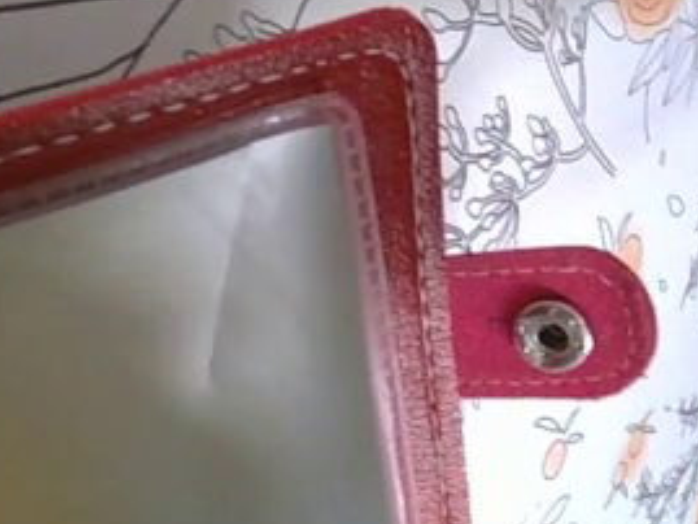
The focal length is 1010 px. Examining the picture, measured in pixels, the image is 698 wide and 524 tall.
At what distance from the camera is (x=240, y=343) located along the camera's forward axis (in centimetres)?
8.6

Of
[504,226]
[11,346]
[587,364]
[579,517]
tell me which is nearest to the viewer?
[11,346]

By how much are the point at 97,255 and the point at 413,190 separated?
0.094 ft

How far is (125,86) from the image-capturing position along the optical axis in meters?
0.075

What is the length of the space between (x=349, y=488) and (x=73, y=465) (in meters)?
0.027

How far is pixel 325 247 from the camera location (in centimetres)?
8.6

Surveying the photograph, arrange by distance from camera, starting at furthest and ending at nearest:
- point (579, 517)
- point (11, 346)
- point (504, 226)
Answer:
point (579, 517), point (504, 226), point (11, 346)

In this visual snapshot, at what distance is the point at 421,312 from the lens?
0.309ft

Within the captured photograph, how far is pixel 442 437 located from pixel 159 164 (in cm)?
4.1

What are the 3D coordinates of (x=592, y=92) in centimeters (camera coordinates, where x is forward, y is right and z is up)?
(18.3, 4.4, 3.0)

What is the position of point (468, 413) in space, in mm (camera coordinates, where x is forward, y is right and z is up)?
(167, 19, -25)

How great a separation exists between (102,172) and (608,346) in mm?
73

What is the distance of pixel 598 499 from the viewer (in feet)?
0.717

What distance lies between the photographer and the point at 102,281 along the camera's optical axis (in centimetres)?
7.9

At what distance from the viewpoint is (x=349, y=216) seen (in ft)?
0.284

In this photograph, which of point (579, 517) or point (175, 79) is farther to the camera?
point (579, 517)

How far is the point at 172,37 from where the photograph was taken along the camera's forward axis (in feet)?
0.349

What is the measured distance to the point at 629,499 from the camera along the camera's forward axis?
23.2 centimetres

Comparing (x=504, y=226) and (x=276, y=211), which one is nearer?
(x=276, y=211)

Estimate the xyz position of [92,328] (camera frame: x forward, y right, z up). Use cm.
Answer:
(7.9, -2.0, -0.5)

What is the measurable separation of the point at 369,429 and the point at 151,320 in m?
0.024

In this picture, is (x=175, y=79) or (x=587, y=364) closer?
(x=175, y=79)

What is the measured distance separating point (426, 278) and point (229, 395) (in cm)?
2.1
